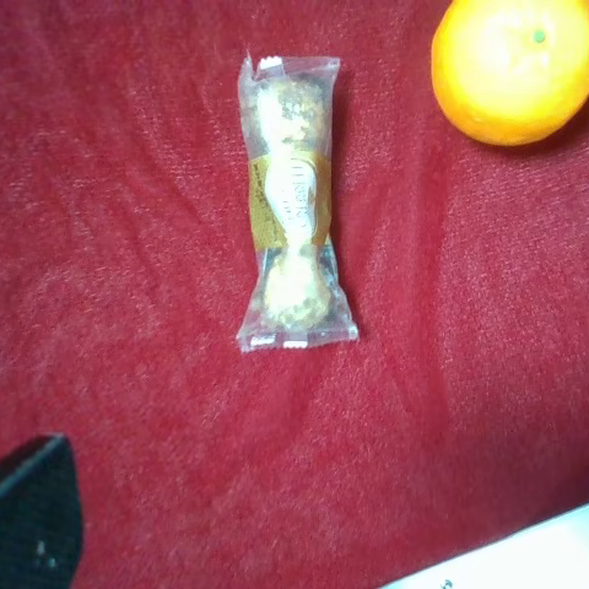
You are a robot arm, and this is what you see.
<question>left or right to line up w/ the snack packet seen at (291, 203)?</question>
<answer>Left.</answer>
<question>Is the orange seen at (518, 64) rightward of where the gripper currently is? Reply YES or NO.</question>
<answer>YES.</answer>
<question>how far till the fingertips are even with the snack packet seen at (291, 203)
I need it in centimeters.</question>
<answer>21.7 centimeters.</answer>
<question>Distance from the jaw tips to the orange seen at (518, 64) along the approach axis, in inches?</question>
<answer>8.8 inches.</answer>
